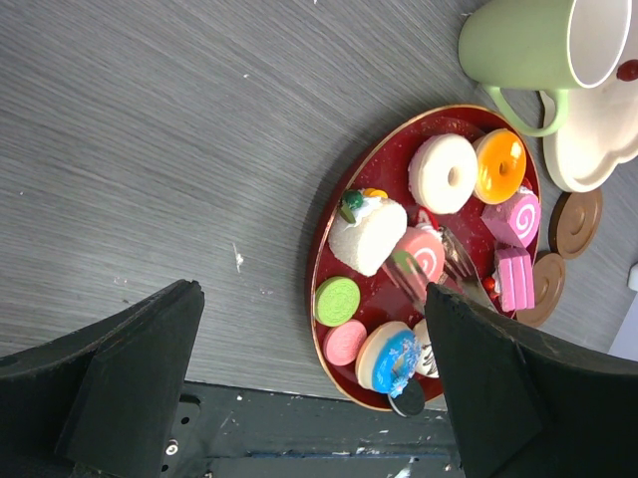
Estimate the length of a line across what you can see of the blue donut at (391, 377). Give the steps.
True span ≈ 5.9 cm
Edge pixels: (385, 392), (409, 331)
Span in the image = √((409 - 385)² + (392 - 331)²) = 66 px
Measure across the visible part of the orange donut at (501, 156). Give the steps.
True span ≈ 6.9 cm
Edge pixels: (499, 130), (501, 202)
Span in the image = √((501 - 499)² + (202 - 130)²) = 72 px
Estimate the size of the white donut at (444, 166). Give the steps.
True span ≈ 6.5 cm
Edge pixels: (443, 135), (443, 213)
Span in the image = 213 - 135 = 78 px
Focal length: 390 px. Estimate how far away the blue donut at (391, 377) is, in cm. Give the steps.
Distance from the camera = focal length · true span / span in the image = 390 · 5.9 / 66 = 34.9 cm
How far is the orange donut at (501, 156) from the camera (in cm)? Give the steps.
Distance from the camera = focal length · true span / span in the image = 390 · 6.9 / 72 = 37.4 cm
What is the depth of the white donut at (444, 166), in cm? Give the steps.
Distance from the camera = focal length · true span / span in the image = 390 · 6.5 / 78 = 32.5 cm
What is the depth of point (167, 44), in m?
0.23
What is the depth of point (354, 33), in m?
0.28
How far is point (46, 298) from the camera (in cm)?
22.7
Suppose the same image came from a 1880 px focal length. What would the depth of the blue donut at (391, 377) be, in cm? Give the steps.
Distance from the camera = focal length · true span / span in the image = 1880 · 5.9 / 66 = 168.1 cm
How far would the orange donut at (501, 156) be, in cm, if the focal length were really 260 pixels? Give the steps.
Distance from the camera = focal length · true span / span in the image = 260 · 6.9 / 72 = 24.9 cm
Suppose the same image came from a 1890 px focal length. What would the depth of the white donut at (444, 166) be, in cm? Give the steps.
Distance from the camera = focal length · true span / span in the image = 1890 · 6.5 / 78 = 157.5 cm
